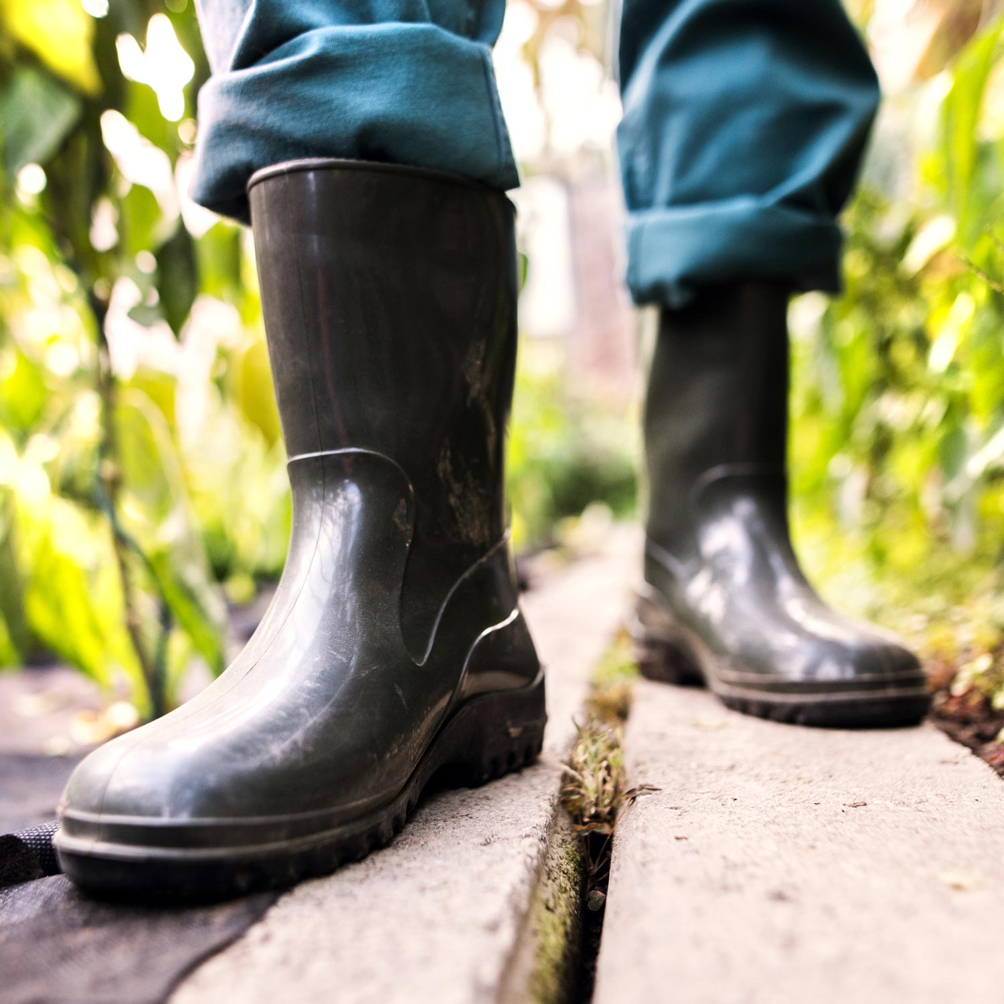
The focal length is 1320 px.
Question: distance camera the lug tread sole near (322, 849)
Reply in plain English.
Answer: The estimated depth of the lug tread sole near (322, 849) from the camera is 71.4 centimetres.

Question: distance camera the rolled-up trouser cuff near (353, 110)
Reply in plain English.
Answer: The estimated depth of the rolled-up trouser cuff near (353, 110) from the camera is 79.7 centimetres.

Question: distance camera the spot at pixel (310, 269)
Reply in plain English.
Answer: The estimated depth of the spot at pixel (310, 269) from the camera is 81.5 centimetres.

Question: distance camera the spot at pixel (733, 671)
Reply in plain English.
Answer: The estimated depth of the spot at pixel (733, 671) from the camera is 103.6 centimetres.

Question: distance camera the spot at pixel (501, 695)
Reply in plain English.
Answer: The estimated depth of the spot at pixel (501, 695) from the camera is 88.3 centimetres.

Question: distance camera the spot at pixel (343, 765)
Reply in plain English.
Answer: The estimated depth of the spot at pixel (343, 765) from the camera is 73.3 centimetres.

